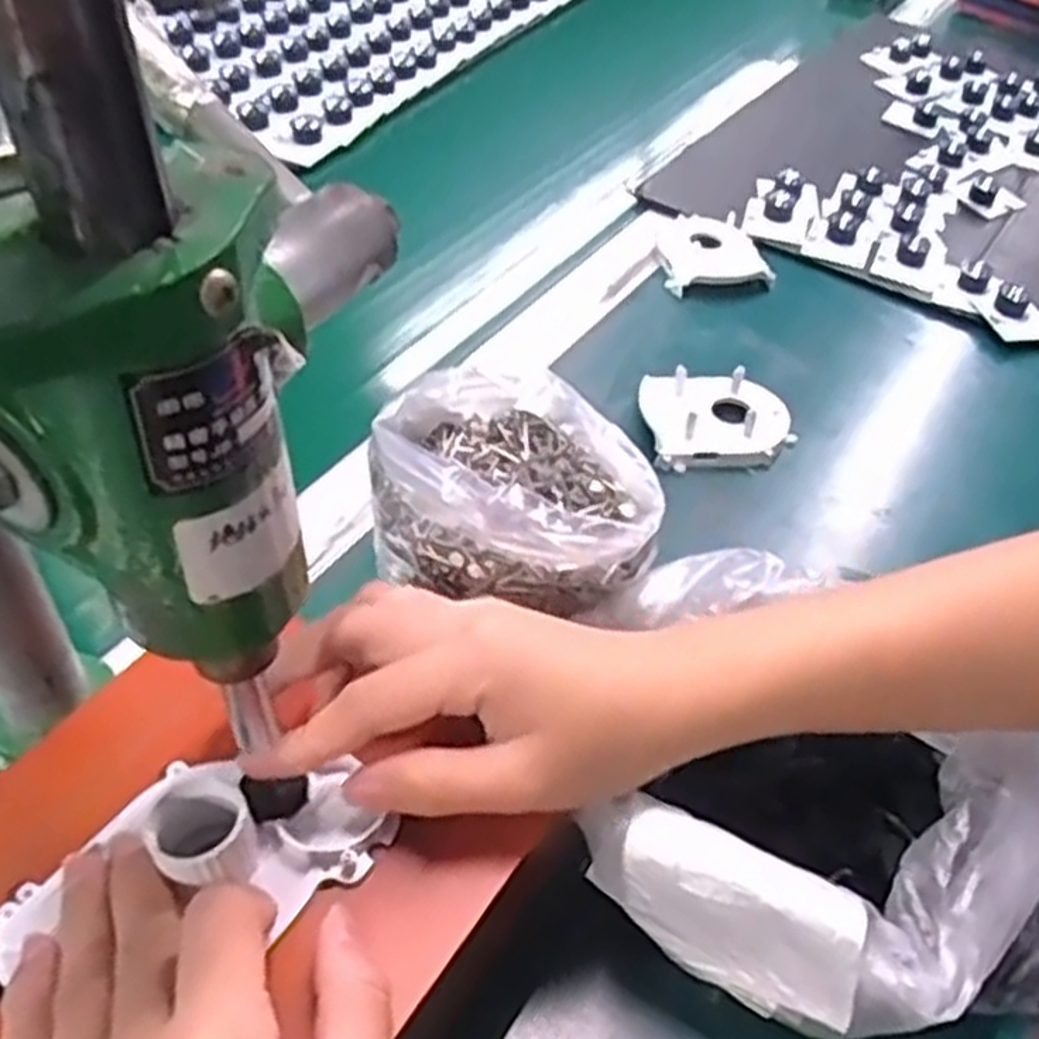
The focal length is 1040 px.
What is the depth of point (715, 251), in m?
0.686
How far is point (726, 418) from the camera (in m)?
0.565
